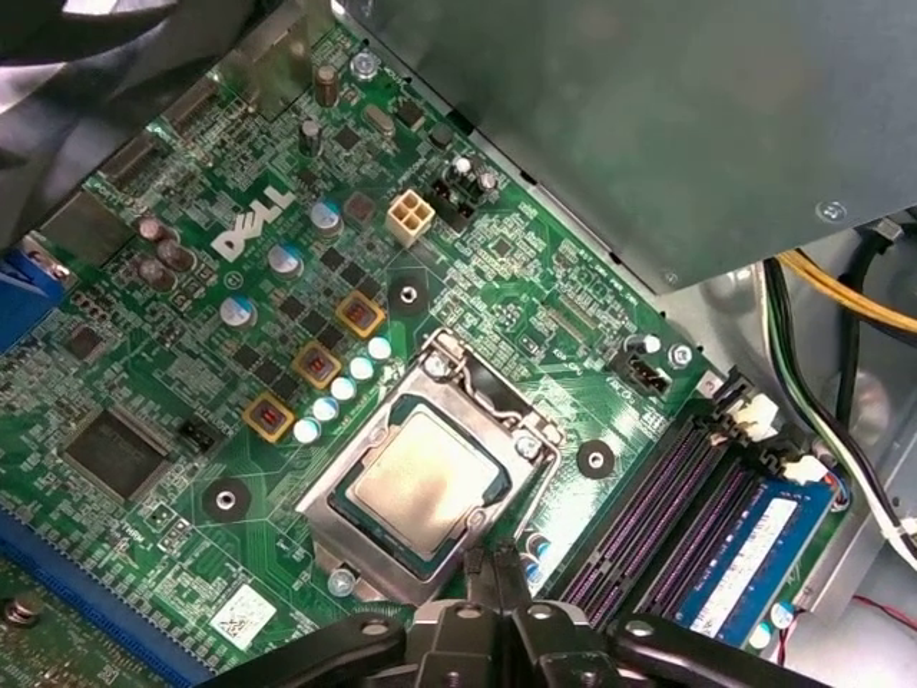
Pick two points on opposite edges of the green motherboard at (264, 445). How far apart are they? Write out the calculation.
True size ≈ 16.3 cm
Edge pixels: (133, 607), (495, 162)
Size in the image = √((495 − 133)² + (607 − 162)²) = 574 px
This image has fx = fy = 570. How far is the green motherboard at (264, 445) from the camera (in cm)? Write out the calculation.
Distance from the camera = focal length × true size / size in the image = 570 × 16.3 / 574 = 16.2 cm
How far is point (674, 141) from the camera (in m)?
0.135
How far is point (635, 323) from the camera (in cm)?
18.3
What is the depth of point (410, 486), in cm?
15.9
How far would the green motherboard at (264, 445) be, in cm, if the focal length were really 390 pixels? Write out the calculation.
Distance from the camera = focal length × true size / size in the image = 390 × 16.3 / 574 = 11.1 cm
